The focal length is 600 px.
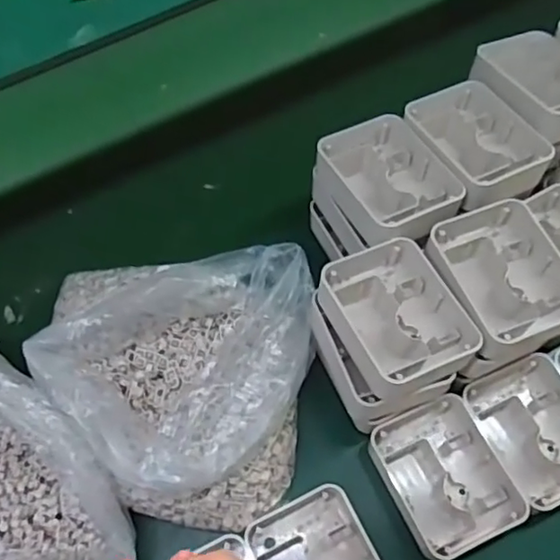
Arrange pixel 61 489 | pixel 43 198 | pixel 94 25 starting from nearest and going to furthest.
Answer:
pixel 61 489
pixel 43 198
pixel 94 25

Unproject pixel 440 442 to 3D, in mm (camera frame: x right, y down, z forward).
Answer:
(156, 160, 586)

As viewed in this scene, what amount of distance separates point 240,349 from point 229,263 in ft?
0.311

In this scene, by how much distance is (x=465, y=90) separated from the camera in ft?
2.152

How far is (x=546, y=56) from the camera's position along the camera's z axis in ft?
2.184

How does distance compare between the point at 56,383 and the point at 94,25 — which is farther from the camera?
the point at 94,25

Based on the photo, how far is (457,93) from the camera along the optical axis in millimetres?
658

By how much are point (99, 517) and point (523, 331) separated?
398mm

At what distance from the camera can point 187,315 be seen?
627 mm

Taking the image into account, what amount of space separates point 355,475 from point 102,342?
28.1 centimetres

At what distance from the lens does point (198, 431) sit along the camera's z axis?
533 millimetres

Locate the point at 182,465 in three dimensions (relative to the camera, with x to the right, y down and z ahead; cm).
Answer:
(-8.2, 15.6, 49.8)

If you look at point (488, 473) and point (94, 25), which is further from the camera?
point (94, 25)

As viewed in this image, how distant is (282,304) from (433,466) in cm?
21.1

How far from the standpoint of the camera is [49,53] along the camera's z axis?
89.1 centimetres

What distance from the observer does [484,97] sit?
0.650 m

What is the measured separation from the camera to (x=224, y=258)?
24.54 inches

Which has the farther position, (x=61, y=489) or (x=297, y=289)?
(x=297, y=289)

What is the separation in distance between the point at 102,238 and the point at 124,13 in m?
0.370

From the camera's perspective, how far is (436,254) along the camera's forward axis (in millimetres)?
552

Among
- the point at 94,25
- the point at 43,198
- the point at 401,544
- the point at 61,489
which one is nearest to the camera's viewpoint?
the point at 61,489

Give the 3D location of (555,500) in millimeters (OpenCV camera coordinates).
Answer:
(248, 199, 540)

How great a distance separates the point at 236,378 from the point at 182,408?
0.185 ft
